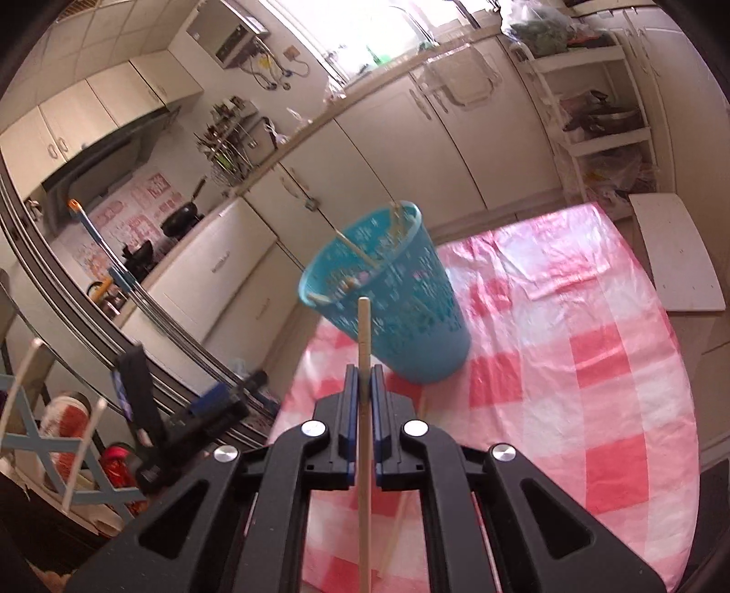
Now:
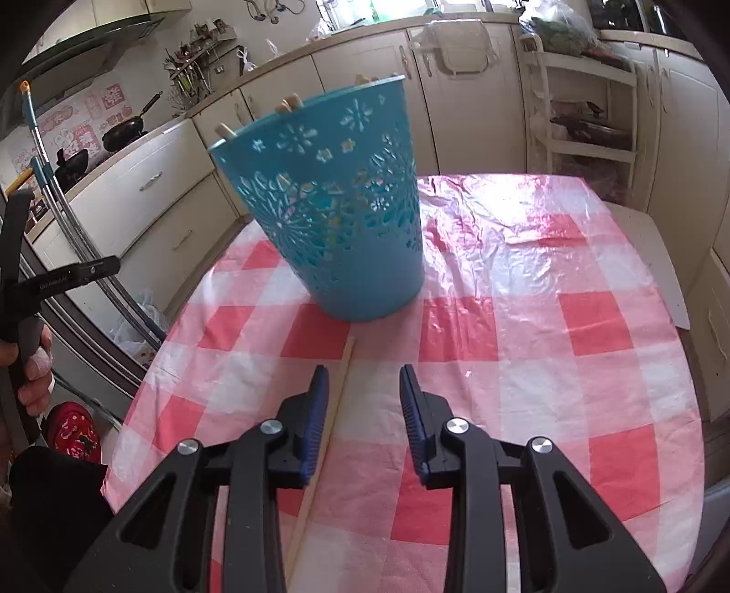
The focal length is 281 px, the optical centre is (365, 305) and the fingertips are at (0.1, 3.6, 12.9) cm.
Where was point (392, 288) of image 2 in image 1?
[447, 358]
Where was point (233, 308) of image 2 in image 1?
[333, 381]
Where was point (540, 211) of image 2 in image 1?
[559, 257]
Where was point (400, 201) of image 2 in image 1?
[437, 308]
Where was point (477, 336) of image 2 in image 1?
[507, 384]
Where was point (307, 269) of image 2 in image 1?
[385, 359]
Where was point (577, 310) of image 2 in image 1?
[585, 347]
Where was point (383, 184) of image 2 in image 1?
[423, 305]
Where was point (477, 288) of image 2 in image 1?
[508, 344]
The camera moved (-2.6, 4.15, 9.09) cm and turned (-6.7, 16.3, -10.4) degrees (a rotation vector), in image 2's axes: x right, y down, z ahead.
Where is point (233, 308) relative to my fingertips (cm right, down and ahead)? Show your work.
In image 1: (333, 381)
Lens distortion: too large to triangulate
Depth by eye ≈ 27.7 cm
Right of the camera ≈ -14.1 cm
Down from the camera ≈ 0.3 cm
Offset = (right, down, depth) - fingertips = (-14.1, 0.3, 27.7) - (0.1, 3.6, 12.9) = (-14.2, -3.3, 14.8) cm
Would the fingertips close on that exact spot? no
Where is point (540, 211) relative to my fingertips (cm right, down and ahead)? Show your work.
In image 1: (559, 257)
Lens distortion: too large to triangulate
Depth by eye ≈ 25.0 cm
Right of the camera ≈ 19.1 cm
Down from the camera ≈ -10.2 cm
Offset = (right, down, depth) - fingertips = (19.1, -10.2, 25.0) - (0.1, 3.6, 12.9) = (19.0, -13.8, 12.1) cm
Would the fingertips close on that exact spot? no
